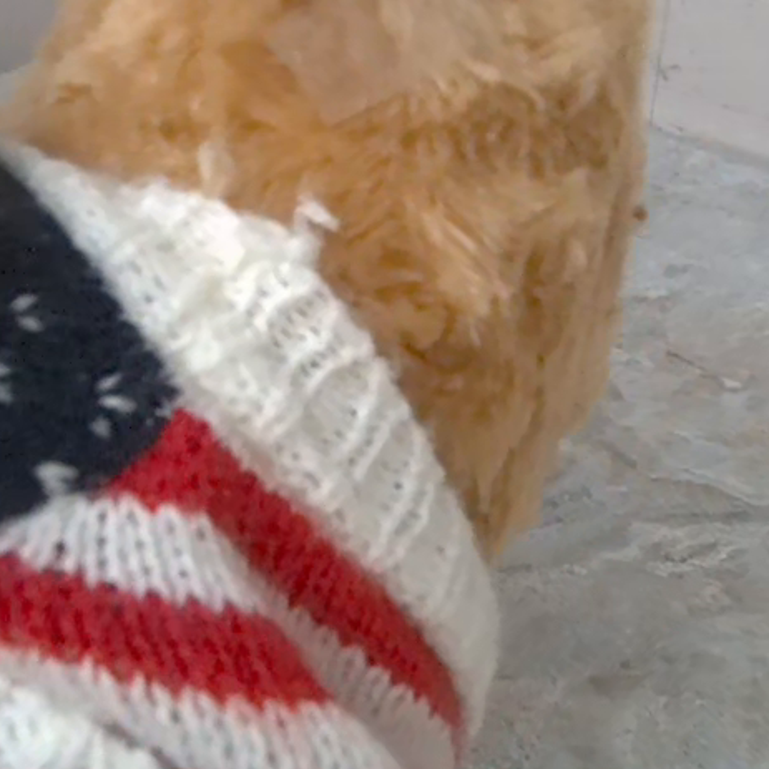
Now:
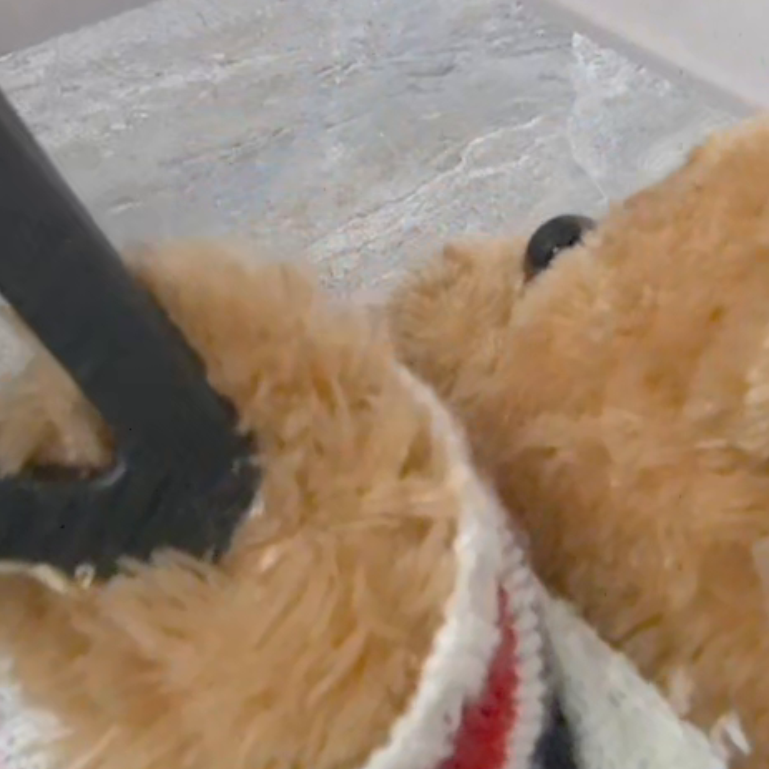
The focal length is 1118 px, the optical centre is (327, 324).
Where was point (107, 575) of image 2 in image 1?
moved
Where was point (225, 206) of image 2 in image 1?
hidden
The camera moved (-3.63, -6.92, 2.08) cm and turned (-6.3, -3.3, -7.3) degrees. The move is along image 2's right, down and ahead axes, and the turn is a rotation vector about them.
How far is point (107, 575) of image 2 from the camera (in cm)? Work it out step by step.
In image 1: it moved, so can't triangulate
Depth ≈ 10.8 cm
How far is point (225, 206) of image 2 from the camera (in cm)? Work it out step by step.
In image 1: hidden, so can't triangulate
Depth ≈ 55.8 cm
